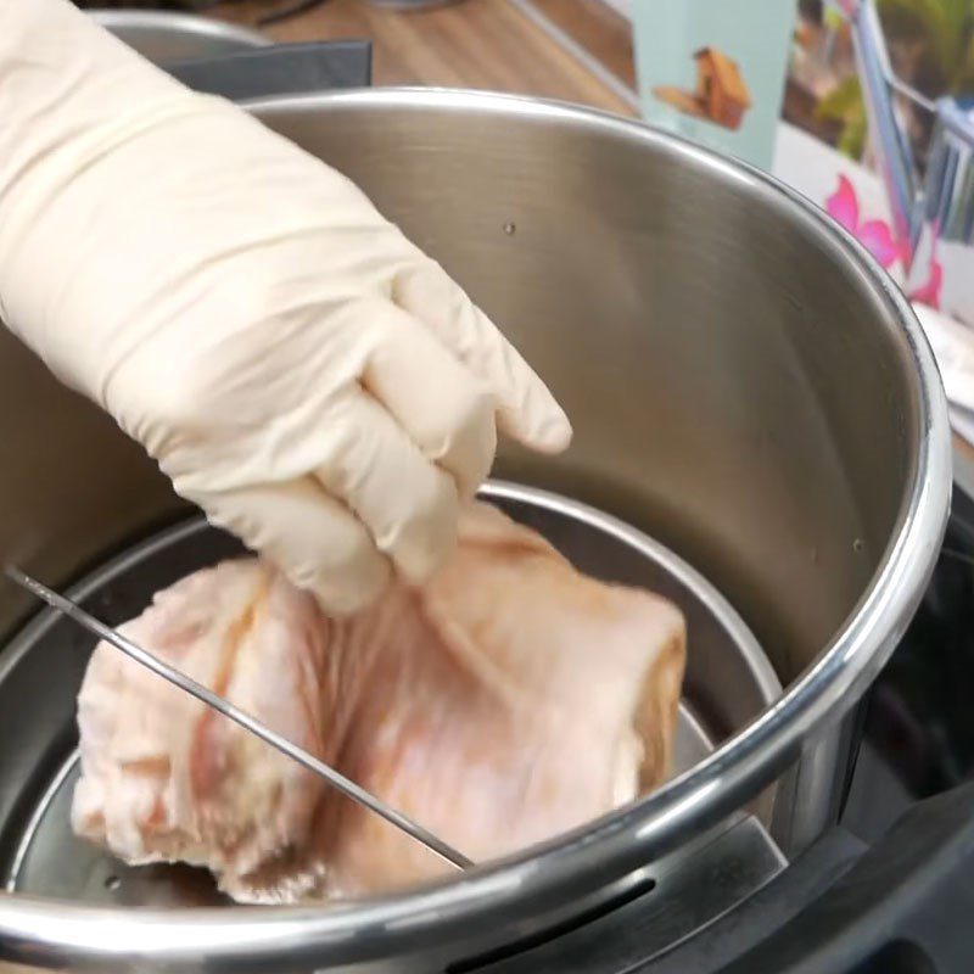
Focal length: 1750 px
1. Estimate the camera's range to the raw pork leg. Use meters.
0.564 m
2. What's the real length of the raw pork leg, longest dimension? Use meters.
0.190 m
